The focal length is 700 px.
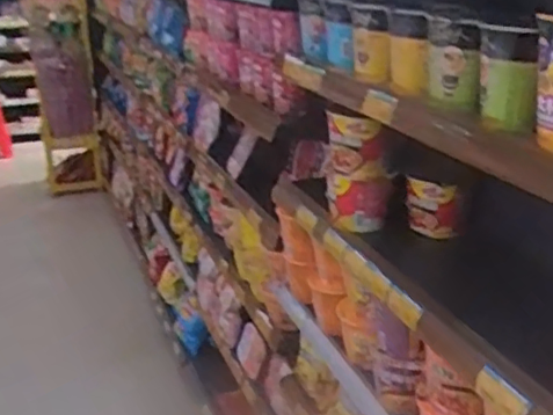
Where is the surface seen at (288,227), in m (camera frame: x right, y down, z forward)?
(0.024, 0.042, 1.444)

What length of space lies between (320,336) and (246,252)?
15.39 inches

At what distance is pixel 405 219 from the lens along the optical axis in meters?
1.236

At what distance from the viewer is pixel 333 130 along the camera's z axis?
3.875ft

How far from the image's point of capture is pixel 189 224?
8.554 ft

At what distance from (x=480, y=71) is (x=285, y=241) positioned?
29.13 inches

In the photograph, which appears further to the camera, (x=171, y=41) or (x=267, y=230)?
(x=171, y=41)

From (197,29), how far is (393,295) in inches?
50.78

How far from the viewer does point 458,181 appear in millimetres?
1169

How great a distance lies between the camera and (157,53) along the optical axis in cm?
261.3

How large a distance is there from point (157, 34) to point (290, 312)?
134.7 centimetres

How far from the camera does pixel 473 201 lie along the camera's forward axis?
1.184 meters

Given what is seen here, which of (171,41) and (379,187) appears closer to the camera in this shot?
(379,187)

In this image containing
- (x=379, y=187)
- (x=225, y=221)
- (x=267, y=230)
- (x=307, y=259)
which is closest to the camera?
(x=379, y=187)

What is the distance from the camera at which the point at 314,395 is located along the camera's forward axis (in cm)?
155.3

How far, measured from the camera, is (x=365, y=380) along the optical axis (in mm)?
1261

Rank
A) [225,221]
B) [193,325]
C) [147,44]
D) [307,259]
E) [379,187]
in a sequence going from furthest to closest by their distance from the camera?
[147,44] > [193,325] > [225,221] > [307,259] > [379,187]

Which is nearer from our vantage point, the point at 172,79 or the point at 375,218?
the point at 375,218

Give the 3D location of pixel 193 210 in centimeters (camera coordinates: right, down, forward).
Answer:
(-30.0, 1.1, 251.9)

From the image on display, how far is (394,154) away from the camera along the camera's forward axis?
117.9 centimetres

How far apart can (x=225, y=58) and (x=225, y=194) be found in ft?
1.255

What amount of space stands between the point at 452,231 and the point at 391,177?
0.147 meters

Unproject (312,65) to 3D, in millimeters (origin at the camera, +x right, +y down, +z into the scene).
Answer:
(67, -264, 1306)
